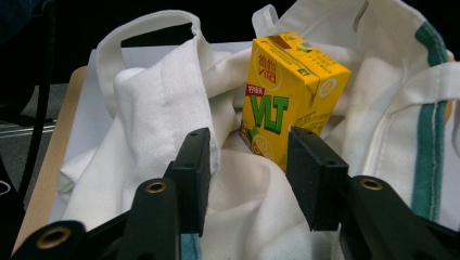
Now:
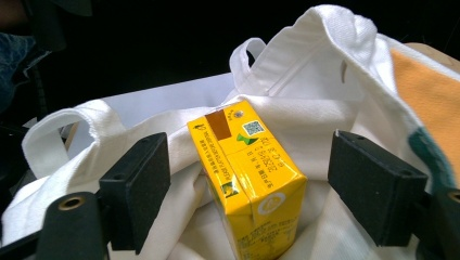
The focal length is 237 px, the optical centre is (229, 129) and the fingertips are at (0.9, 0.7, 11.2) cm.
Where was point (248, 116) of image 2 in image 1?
[300, 39]
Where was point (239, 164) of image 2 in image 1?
[305, 61]
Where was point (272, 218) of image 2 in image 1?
[319, 107]
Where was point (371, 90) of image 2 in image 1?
[386, 16]
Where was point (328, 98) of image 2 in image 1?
[340, 46]
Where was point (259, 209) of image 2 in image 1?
[320, 90]
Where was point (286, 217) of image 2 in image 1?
[325, 110]
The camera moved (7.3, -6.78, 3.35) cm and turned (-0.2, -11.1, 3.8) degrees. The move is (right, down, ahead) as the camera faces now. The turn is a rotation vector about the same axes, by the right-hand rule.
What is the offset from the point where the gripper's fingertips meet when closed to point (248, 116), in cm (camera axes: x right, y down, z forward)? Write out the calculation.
In image 1: (300, 39)
Lens distortion: small
Without the rotation = (300, 39) rotated by (0.2, 11.1, -3.8) degrees = (347, 24)
Disparity in x = 347 - 248 = 99 px
Pixels from centre = 347 - 229 = 118 px
Depth = (focal length × move right - pixels from centre × move ahead) / disparity = (237 × 7.3 - 118 × 3.35) / 99 = (1730.1 - 395.3) / 99 = 1334.8 / 99 = 13.5 cm
Right of the camera = (x - centre x) × depth / focal length = (248 - 229) × 13.5 / 237 = 1.1 cm
Down from the camera = (y - centre y) × depth / focal length = (116 - 129) × 13.5 / 237 = -0.7 cm
Offset = (right, down, depth) - fingertips = (1.1, -0.7, 13.5) - (0.9, 0.7, 11.2) = (0.2, -1.4, 2.3) cm
Between the fingers? no
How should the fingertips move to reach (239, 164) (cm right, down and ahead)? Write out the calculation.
In image 1: (305, 61)
Lens distortion: small
Without the rotation = (305, 61) rotated by (0.2, 11.1, -3.8) degrees = (354, 47)
Disparity in y = 47 - 164 = -117 px
Pixels from centre = 47 - 129 = -82 px
Depth = (focal length × move down - pixels from centre × move ahead) / disparity = (237 × (-6.78) - (-82) × 3.35) / (-117) = (-1606.86 - (-274.7)) / (-117) = -1332.16 / (-117) = 11.4 cm
Right of the camera = (x - centre x) × depth / focal length = (239 - 229) × 11.4 / 237 = 0.5 cm
Down from the camera = (y - centre y) × depth / focal length = (164 - 129) × 11.4 / 237 = 1.7 cm
Offset = (right, down, depth) - fingertips = (0.5, 1.7, 11.4) - (0.9, 0.7, 11.2) = (-0.4, 1.0, 0.2) cm
Between the fingers? maybe
